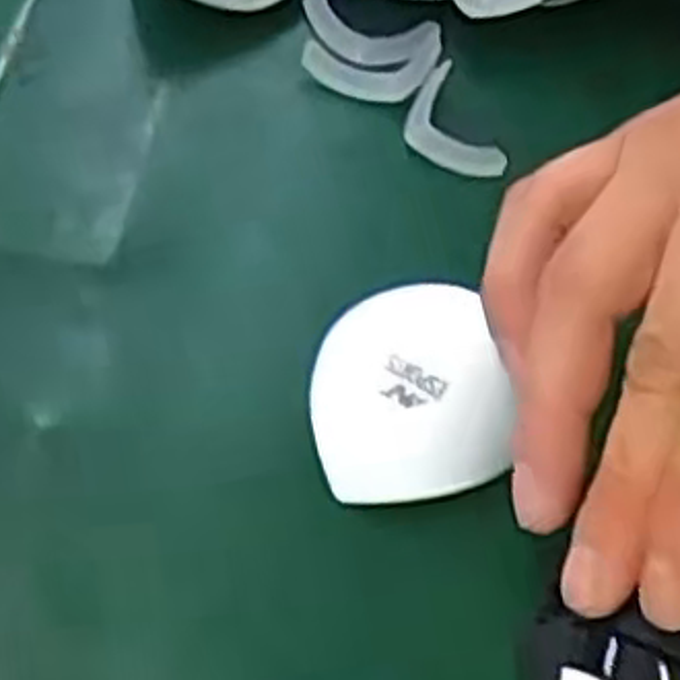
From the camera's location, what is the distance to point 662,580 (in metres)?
0.246

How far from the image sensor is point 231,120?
1.260ft

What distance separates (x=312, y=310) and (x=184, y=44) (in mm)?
106

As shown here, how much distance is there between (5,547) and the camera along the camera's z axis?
11.63 inches

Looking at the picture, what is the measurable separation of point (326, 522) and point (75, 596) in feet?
0.208

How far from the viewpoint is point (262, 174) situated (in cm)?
37.6

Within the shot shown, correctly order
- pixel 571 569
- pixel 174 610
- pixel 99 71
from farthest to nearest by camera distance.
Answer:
pixel 99 71 > pixel 174 610 > pixel 571 569

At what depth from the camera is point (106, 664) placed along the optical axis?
0.280 meters

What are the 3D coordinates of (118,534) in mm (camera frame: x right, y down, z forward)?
(-54, 47, 298)

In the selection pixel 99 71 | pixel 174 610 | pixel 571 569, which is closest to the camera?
pixel 571 569

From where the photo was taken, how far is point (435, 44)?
0.401 meters

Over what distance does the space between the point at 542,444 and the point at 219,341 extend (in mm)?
108

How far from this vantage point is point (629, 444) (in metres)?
0.260

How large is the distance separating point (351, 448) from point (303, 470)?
1.7 centimetres

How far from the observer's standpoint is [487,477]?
1.006 ft

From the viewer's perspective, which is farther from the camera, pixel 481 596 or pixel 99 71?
pixel 99 71

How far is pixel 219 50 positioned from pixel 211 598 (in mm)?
187

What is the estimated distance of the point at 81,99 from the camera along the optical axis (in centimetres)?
38.1

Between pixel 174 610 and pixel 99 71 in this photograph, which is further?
pixel 99 71

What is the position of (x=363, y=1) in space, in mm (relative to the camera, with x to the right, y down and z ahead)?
(8, -113, 407)

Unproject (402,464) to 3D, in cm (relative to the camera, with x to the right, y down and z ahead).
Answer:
(1.5, 3.1, 30.4)
